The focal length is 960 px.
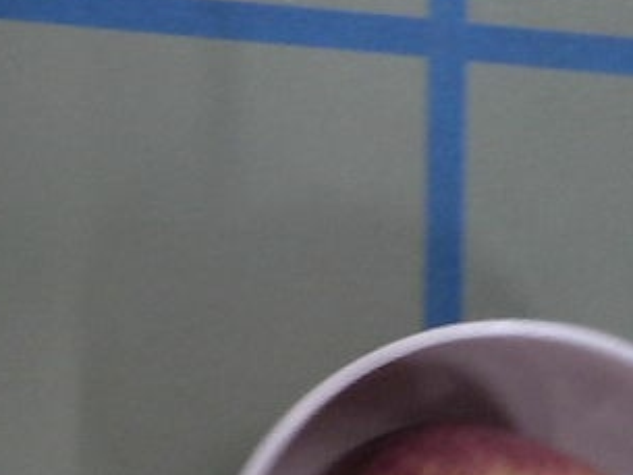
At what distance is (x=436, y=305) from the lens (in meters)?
0.262

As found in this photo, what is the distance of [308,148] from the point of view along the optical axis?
0.836 ft

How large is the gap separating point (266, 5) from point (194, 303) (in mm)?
82

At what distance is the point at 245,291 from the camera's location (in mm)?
250

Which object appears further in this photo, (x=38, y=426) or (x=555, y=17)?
(x=555, y=17)

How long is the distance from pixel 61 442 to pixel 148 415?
2.3 cm

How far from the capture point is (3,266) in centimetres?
24.1

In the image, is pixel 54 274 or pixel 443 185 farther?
pixel 443 185

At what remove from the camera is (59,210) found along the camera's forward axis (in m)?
0.244

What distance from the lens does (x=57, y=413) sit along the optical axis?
0.240m

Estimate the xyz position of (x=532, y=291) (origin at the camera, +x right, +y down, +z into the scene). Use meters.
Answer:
(0.058, 0.014, 0.267)

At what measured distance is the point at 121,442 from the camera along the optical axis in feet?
0.795

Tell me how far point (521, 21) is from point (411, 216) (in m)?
0.065

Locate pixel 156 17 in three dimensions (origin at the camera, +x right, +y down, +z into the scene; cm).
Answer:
(-4.2, -5.8, 25.2)

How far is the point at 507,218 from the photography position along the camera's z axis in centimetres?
26.7

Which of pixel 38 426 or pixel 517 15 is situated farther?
pixel 517 15

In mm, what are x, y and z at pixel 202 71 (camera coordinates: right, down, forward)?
(-30, -44, 252)

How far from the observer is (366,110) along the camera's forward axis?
0.846 feet

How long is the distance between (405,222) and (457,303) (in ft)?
0.088

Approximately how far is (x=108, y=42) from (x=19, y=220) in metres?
0.052
